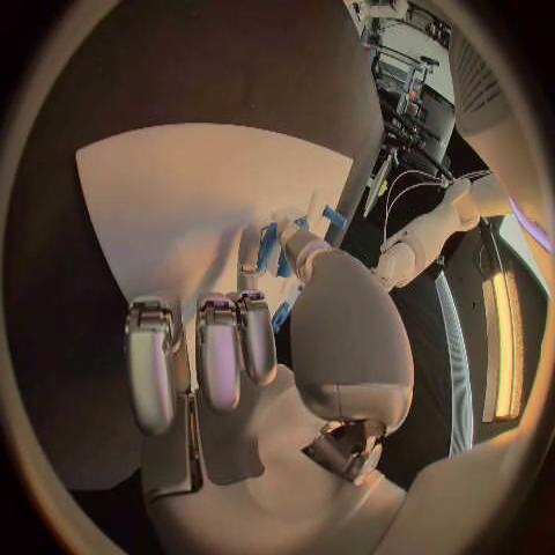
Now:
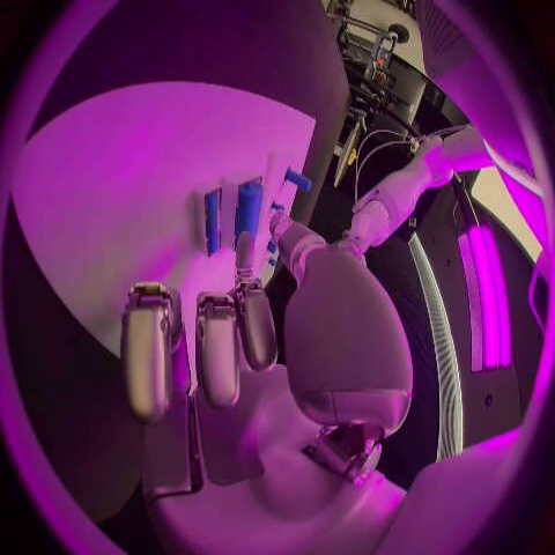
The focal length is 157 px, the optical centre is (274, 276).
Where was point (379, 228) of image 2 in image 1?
[405, 270]
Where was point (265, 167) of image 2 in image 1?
[304, 206]
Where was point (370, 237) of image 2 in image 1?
[396, 278]
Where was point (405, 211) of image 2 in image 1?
[431, 253]
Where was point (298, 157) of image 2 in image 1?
[334, 195]
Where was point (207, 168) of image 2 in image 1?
[260, 206]
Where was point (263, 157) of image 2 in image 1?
[304, 197]
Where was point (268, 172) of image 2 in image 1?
[308, 210]
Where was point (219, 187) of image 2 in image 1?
[268, 225]
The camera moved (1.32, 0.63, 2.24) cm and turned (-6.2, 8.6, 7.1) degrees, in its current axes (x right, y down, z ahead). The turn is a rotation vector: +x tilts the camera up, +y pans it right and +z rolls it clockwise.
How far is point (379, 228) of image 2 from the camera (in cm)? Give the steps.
Match in image 1: (405, 270)
Lens distortion: too large to triangulate
Estimated depth ≈ 33.1 cm
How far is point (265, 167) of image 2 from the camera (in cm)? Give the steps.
Match in image 1: (304, 206)
Lens distortion: too large to triangulate
Estimated depth ≈ 18.5 cm
